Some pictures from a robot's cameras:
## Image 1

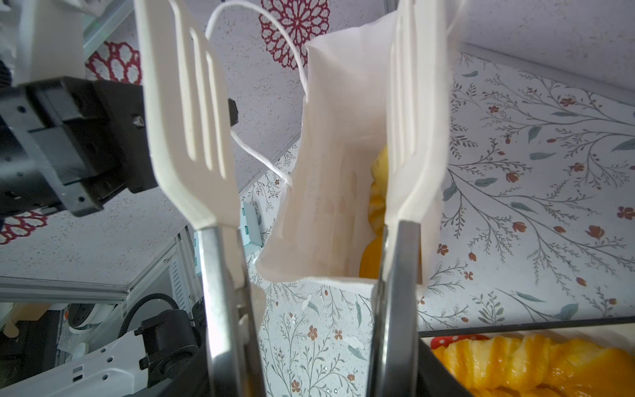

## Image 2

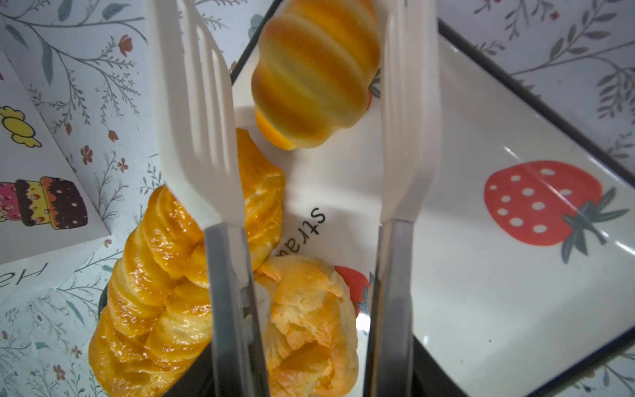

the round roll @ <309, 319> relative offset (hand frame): 0.002 metres to the left, 0.031 metres down, 0.022 metres forward.
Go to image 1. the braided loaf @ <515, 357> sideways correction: 0.224 metres to the right.
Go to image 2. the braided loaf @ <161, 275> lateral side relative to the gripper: Left.
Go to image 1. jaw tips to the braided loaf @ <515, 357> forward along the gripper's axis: 0.078 metres.
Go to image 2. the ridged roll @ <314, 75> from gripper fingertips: 0.103 metres.
